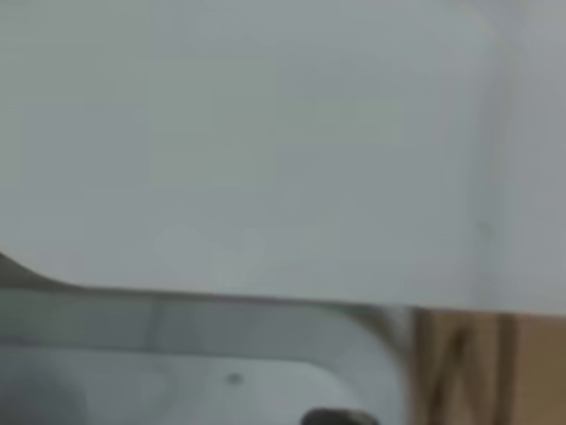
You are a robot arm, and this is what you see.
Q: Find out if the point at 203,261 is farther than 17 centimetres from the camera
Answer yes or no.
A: yes
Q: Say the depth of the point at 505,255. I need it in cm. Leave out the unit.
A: 41.5
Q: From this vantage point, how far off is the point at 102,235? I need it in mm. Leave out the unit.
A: 425
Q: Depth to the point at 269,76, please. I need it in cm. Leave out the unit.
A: 39.2
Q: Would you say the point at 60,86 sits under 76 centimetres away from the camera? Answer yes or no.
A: yes
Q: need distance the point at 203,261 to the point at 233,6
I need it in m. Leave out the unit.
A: 0.094
